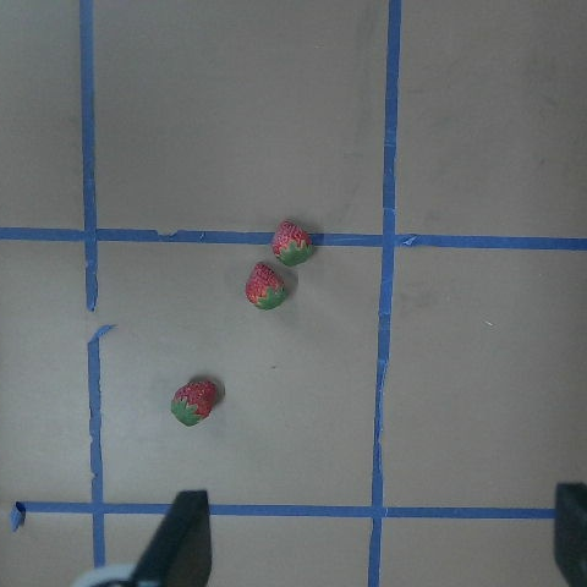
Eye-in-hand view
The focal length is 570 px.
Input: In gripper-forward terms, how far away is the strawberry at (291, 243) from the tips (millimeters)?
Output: About 284 millimeters
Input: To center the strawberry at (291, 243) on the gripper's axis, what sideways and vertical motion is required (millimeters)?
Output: Left by 49 millimeters, then up by 68 millimeters
